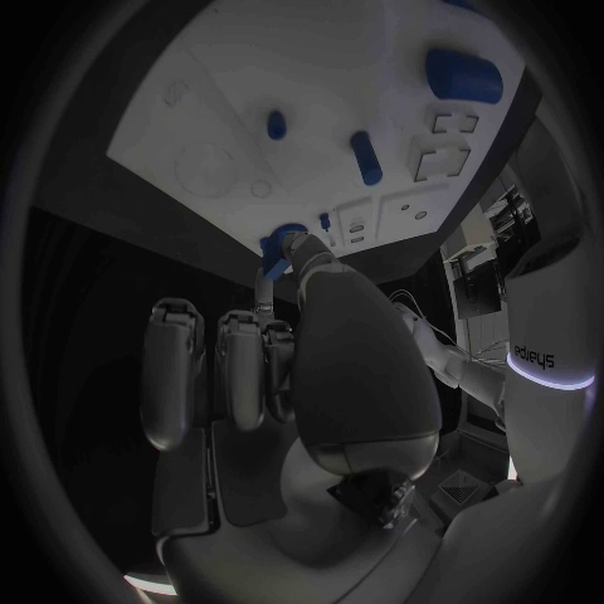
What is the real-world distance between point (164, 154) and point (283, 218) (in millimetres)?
162

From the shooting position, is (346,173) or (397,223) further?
(397,223)

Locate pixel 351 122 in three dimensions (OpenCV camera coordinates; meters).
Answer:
(0.045, -0.118, 0.107)

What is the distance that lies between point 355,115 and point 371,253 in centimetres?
31.7

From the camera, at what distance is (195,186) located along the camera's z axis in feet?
0.49

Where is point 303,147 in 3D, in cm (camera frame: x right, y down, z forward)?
(0.6, -11.0, 13.0)

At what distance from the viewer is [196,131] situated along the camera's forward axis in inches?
3.93

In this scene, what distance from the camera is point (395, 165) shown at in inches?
5.97

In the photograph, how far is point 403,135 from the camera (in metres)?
0.12

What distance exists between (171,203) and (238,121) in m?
0.13

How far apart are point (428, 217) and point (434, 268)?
4.220ft

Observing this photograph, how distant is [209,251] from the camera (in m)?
0.27

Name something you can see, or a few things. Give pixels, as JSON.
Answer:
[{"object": "large cylinder", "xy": [463, 76]}, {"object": "board", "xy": [227, 102]}]

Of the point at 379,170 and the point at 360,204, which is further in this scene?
the point at 360,204

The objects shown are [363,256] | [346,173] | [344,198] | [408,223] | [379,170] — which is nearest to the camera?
[379,170]

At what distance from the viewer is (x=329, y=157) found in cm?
14.1

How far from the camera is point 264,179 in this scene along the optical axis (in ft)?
0.54

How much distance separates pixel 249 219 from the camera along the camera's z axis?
8.64 inches
